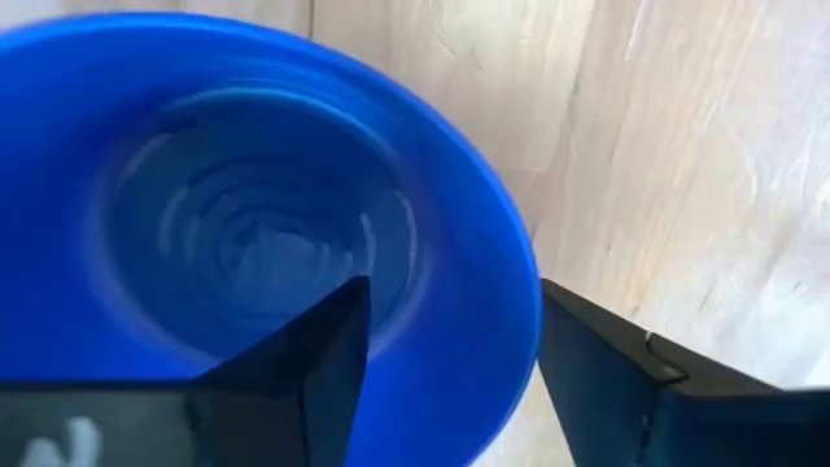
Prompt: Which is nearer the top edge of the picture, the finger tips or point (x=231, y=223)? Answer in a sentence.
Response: Point (x=231, y=223) is closer to the top edge than the finger tips.

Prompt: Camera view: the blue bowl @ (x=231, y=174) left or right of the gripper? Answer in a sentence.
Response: To line up with the blue bowl, the gripper must shift left.

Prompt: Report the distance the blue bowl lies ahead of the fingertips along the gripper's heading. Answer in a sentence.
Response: In the pointing direction, the distance still to close between the jaws and the blue bowl is 1.9 cm.

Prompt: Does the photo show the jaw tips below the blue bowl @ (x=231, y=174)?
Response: Yes.

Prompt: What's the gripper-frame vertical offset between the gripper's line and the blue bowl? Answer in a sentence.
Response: In the eye-in-hand camera, the up/down gap between the gripper's aim and the blue bowl is 3.0 cm up.

